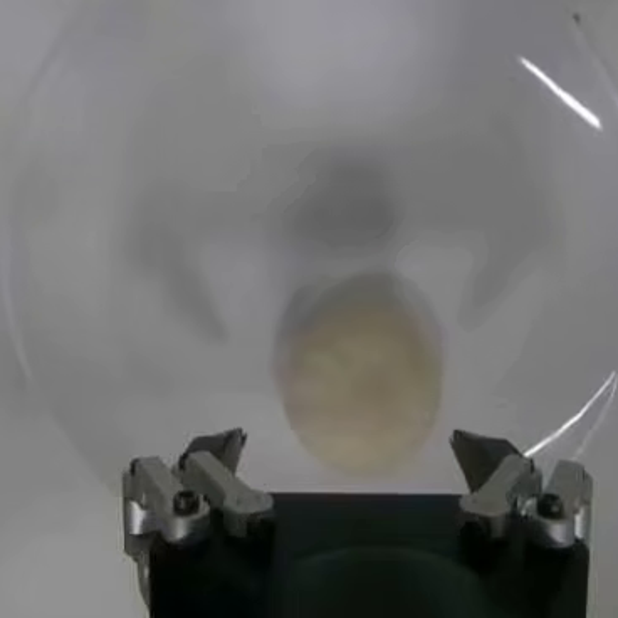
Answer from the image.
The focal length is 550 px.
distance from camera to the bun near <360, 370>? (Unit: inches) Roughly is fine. 11 inches
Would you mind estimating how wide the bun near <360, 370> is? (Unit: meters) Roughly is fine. 0.09 meters
